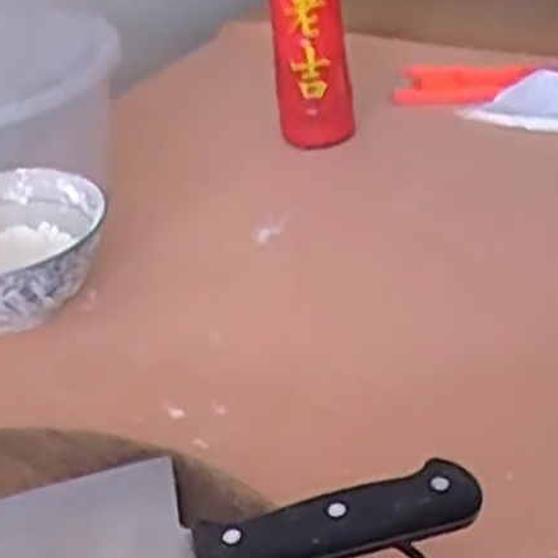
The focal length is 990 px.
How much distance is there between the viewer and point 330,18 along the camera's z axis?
2.612ft

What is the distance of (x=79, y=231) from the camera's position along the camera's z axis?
0.671 m

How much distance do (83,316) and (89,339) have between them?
0.103ft

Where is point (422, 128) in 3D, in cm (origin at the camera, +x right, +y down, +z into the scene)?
(12.2, -12.8, 86.2)

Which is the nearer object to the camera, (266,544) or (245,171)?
(266,544)

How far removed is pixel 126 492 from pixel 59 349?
22.3 cm

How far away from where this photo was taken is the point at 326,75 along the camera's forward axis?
80.8 cm

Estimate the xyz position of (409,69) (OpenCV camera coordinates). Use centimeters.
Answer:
(12.0, -19.2, 92.9)

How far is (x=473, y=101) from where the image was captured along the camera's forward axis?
34.19 inches

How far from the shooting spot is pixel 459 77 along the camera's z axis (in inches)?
35.48

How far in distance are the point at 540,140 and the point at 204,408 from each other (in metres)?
0.412

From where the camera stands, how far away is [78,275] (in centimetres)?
61.3

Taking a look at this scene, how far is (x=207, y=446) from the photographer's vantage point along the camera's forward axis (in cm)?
51.1

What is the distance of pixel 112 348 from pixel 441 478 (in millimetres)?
272

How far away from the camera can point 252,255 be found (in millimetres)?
671

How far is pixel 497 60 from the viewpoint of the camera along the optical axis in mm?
913

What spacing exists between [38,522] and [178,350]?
0.198 metres

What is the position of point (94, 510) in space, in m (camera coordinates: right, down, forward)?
(-0.075, 0.094, 0.397)

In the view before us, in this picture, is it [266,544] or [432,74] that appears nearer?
[266,544]

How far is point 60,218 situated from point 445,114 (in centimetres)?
35.1
